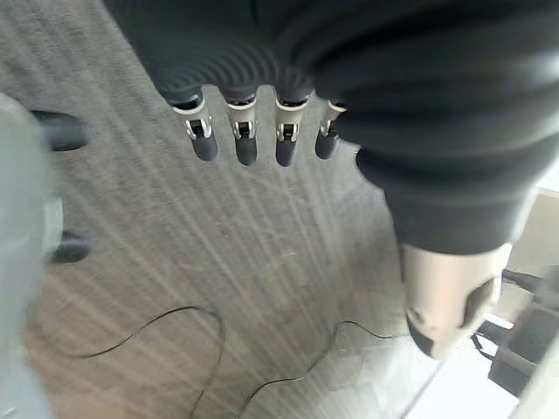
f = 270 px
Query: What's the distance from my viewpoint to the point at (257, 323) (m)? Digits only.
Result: 1.07
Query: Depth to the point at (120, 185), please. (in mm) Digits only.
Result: 597
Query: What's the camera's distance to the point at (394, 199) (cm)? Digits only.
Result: 7
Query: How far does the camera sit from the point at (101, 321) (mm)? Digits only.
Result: 683
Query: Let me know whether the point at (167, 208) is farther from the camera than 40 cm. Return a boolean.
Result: true
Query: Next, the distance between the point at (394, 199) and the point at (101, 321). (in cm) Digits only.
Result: 83
